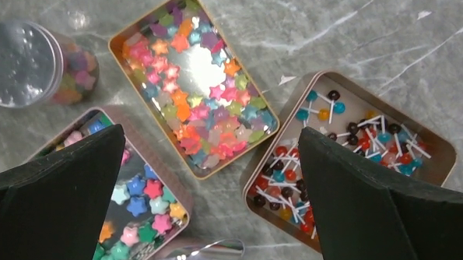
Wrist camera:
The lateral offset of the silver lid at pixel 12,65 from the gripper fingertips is 19.2 cm to the left.
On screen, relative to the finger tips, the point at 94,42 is higher.
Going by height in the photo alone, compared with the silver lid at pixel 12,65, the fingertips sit lower.
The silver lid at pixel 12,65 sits 28.7 cm from the camera.
